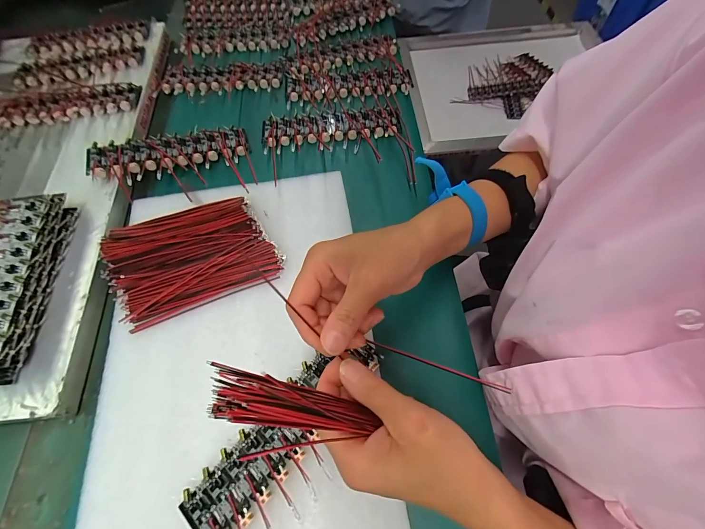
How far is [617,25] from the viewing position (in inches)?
59.26

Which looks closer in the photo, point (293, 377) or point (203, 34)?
point (293, 377)

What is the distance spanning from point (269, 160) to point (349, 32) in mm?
262

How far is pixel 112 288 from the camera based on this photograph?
0.910 ft

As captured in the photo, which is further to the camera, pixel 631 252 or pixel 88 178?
pixel 88 178

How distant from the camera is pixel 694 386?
0.495 feet

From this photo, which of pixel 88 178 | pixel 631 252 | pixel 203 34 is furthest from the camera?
pixel 203 34

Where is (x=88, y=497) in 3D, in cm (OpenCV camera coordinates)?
(-18.0, 15.9, 21.8)

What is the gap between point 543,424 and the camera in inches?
7.55

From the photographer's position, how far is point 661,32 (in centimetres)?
19.4

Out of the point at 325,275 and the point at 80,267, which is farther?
the point at 80,267

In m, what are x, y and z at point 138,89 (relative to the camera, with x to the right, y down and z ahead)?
(-0.265, -0.217, 0.395)

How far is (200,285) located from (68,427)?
0.15 metres

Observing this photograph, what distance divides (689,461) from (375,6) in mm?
609

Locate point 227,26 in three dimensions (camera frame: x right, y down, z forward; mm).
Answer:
(-193, -366, 491)

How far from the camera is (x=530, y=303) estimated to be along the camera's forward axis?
8.84 inches

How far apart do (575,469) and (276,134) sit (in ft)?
1.31

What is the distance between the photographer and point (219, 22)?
1.633ft

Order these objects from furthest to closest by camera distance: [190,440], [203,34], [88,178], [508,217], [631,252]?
1. [203,34]
2. [88,178]
3. [508,217]
4. [190,440]
5. [631,252]

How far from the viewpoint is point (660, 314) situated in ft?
0.54

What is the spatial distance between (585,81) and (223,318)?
33.1 centimetres

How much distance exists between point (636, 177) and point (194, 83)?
0.48 metres

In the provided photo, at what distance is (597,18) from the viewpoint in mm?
1620
